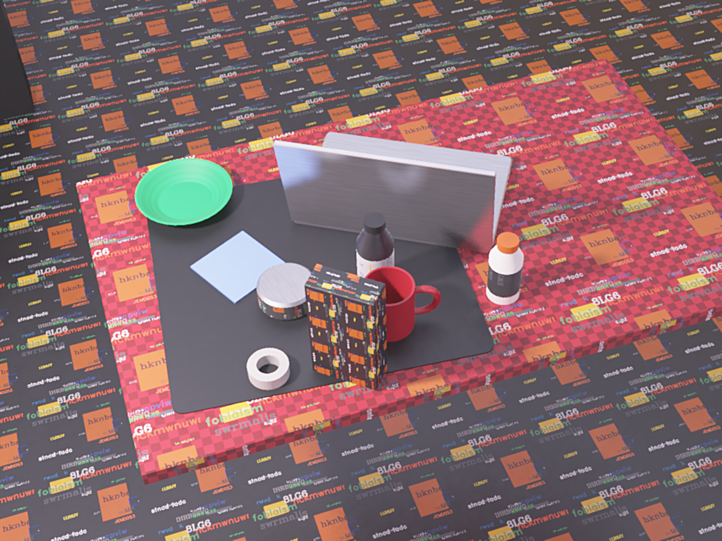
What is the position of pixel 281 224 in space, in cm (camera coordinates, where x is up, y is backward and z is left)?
(7.1, -165.6, 12.2)

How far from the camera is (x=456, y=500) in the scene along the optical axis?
2154 millimetres

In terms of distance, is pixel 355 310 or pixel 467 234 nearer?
pixel 355 310

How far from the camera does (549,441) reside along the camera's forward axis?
7.355 ft

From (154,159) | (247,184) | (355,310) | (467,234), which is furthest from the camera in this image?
(154,159)

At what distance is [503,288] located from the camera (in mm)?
1511

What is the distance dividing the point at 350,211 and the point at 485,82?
1578 mm

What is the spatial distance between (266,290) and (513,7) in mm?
2063

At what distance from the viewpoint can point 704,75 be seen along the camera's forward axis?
305.1cm

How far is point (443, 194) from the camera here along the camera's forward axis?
1.494 m

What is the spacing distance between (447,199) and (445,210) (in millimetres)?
31

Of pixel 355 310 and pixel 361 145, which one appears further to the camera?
pixel 361 145

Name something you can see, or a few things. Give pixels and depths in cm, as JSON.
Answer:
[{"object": "mug", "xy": [398, 292], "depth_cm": 151.7}]

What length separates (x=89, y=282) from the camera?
258.4 cm

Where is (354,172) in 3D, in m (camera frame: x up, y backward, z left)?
(0.136, -1.501, 0.009)

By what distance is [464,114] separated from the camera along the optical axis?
5.988 feet

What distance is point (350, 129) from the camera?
180.8 centimetres

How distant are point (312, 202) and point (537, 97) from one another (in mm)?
495
